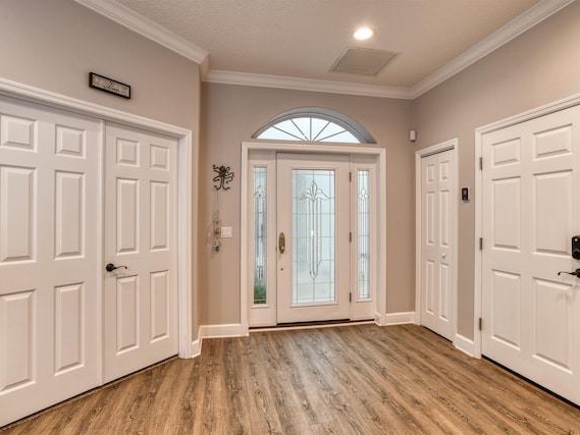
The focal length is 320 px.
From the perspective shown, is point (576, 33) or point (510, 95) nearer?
point (576, 33)

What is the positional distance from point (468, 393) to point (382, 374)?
60 cm

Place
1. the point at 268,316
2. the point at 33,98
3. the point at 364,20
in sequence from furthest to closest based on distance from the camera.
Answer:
the point at 268,316, the point at 364,20, the point at 33,98

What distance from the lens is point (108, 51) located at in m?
2.32

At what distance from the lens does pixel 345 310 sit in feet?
12.7

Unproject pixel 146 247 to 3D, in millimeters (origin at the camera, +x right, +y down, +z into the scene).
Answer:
(-1191, 245, 2642)

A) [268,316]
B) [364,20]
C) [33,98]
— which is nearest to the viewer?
[33,98]

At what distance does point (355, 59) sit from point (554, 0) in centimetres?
145

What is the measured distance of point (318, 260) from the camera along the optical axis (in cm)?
379

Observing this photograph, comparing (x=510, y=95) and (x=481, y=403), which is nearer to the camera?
(x=481, y=403)

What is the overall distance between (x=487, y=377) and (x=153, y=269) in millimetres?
2849

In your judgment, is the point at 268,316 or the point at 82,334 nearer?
the point at 82,334

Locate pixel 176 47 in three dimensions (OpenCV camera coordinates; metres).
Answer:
(-0.97, -1.46, 2.75)

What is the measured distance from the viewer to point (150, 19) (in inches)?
96.9

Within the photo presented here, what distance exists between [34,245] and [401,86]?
378cm

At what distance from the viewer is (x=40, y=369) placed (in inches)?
80.1

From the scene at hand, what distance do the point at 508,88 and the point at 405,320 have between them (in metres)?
2.63

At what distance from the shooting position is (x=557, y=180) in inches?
90.0

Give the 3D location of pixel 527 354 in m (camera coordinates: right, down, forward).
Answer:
(1.82, 1.05, 2.51)

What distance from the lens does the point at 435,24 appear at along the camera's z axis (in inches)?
100

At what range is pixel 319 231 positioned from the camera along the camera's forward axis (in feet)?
12.4

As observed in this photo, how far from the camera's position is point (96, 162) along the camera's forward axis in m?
2.31

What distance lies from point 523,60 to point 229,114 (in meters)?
2.59
